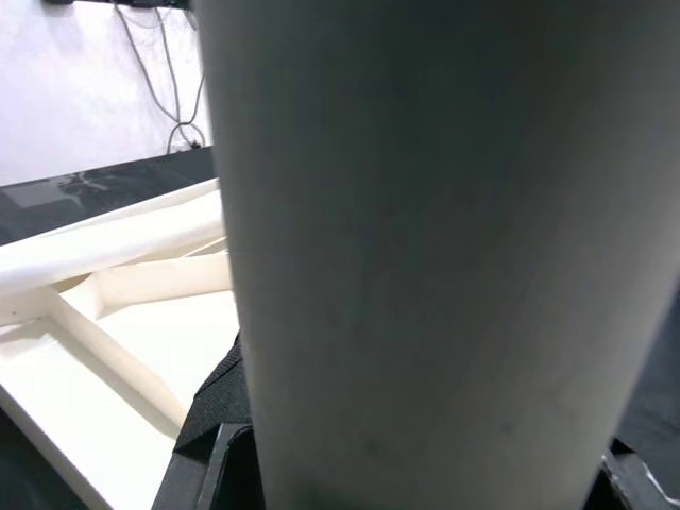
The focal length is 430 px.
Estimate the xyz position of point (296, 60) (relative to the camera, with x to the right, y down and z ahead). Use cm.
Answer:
(-0.4, -1.9, 4.4)

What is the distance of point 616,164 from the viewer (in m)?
0.04

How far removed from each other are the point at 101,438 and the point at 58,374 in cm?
5.9

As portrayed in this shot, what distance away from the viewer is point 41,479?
208 millimetres

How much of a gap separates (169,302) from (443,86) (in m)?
0.34

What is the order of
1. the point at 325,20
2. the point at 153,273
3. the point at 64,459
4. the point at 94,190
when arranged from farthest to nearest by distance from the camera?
the point at 94,190 → the point at 153,273 → the point at 64,459 → the point at 325,20

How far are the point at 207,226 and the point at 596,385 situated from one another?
13.98 inches

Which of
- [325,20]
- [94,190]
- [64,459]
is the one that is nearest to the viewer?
[325,20]

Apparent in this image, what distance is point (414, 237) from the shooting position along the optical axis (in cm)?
4.7

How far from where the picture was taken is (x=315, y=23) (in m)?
0.04

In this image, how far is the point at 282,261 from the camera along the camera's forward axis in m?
0.05

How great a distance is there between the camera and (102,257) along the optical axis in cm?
31.1

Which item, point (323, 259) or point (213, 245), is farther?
point (213, 245)

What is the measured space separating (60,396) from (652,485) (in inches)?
10.97

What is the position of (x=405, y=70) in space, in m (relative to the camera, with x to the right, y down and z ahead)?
(0.006, -0.017, 0.042)

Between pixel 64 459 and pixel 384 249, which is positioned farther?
pixel 64 459

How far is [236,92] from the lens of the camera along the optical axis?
0.159 feet

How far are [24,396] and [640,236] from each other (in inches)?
11.47

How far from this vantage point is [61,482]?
0.678ft

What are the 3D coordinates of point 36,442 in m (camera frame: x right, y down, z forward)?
(-0.160, 0.101, 0.227)

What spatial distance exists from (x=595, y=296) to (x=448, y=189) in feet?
0.07

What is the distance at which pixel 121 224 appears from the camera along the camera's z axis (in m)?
0.35

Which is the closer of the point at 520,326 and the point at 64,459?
the point at 520,326
